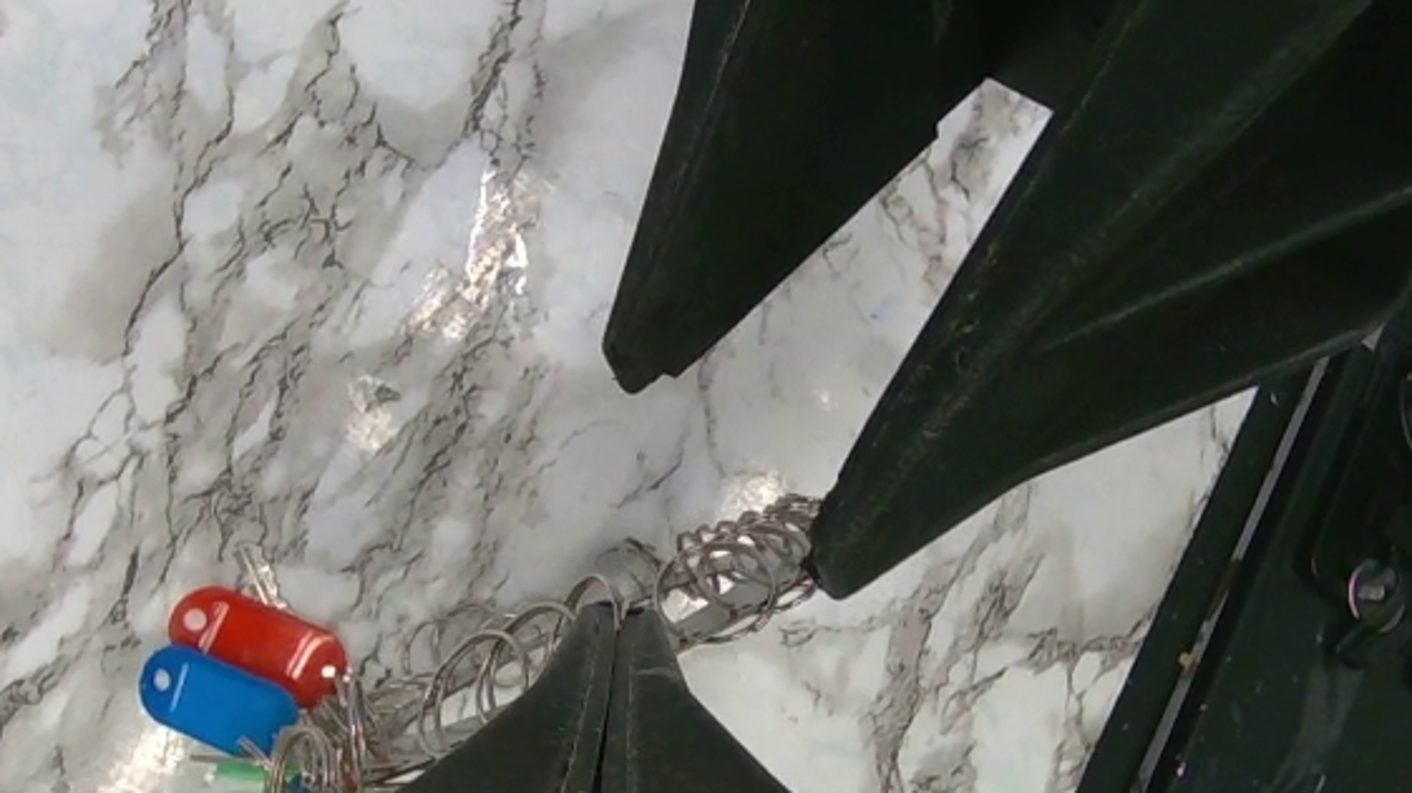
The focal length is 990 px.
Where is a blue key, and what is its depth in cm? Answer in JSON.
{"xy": [200, 696], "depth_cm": 25.8}
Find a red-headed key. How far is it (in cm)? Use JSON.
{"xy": [217, 620], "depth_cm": 26.8}
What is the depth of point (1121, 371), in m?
0.12
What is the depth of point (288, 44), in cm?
29.6
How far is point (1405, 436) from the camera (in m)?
0.41
